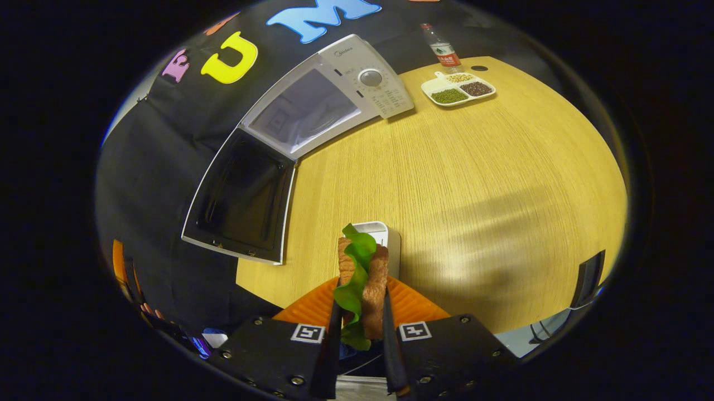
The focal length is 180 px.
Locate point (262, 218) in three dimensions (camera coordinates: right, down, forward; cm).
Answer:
(-22.4, 3.7, 36.7)

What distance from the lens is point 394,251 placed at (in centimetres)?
22.3

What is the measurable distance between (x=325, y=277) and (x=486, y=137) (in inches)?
15.68

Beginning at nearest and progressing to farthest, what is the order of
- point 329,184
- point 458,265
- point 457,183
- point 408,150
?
point 458,265, point 457,183, point 408,150, point 329,184

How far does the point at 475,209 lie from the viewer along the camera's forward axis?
0.663 feet

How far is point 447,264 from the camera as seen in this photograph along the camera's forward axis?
0.648 feet

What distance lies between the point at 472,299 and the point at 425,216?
14.9 cm

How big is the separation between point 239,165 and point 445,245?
0.455 metres

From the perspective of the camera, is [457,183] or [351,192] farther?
[351,192]

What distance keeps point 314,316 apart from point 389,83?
39.7 centimetres

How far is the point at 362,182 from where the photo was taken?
339 millimetres

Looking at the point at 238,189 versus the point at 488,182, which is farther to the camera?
the point at 238,189

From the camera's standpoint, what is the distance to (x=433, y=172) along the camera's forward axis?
261 millimetres

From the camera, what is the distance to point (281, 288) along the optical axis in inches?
13.96

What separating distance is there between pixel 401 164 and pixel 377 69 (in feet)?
0.710

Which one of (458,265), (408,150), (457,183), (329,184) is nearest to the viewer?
(458,265)

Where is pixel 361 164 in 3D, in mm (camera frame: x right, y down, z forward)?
(4, -94, 363)

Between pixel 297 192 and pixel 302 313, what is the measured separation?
0.420 metres

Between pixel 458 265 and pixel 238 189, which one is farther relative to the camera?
pixel 238 189

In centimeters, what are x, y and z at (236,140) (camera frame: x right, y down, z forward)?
(-31.0, -18.2, 34.3)

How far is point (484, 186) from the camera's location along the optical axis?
0.670ft

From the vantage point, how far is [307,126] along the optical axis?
45.8 centimetres

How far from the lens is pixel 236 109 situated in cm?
60.5
